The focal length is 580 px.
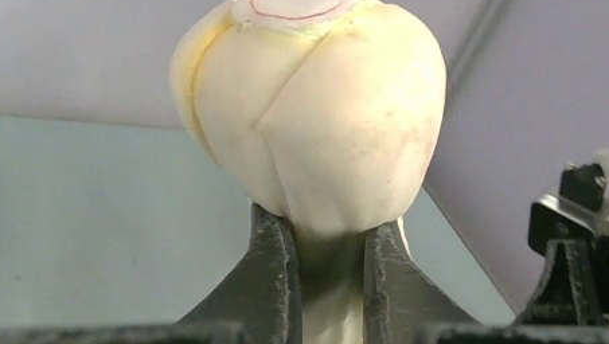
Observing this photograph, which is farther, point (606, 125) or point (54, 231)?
point (606, 125)

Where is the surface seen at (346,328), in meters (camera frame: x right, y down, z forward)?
(0.009, 0.034, 0.126)

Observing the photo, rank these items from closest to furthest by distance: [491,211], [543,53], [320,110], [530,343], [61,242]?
1. [530,343]
2. [320,110]
3. [61,242]
4. [543,53]
5. [491,211]

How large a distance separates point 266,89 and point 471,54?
87.4 cm

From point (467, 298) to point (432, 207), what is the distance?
18.0cm

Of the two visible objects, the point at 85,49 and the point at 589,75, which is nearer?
the point at 85,49

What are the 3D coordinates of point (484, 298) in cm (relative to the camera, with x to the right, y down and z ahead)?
(24.1, 16.9, 76.0)

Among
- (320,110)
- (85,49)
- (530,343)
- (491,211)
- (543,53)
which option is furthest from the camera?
(491,211)

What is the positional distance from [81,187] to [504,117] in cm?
60.5

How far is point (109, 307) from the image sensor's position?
21.86 inches

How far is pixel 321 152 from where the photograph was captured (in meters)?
0.110

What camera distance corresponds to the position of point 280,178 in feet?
0.383

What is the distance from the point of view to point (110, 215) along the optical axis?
0.642 metres

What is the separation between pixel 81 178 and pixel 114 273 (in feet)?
0.468

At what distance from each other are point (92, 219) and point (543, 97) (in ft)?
2.036

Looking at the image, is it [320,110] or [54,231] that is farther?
[54,231]

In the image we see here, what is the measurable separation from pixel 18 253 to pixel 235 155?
0.517 meters

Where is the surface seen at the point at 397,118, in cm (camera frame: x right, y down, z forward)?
(1.8, -1.0, 10.9)

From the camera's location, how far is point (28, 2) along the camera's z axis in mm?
640

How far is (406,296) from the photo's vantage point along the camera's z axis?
8.9 cm

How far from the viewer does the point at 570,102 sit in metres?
0.775

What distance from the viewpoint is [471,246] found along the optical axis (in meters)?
0.930

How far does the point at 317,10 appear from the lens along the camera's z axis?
0.116 metres
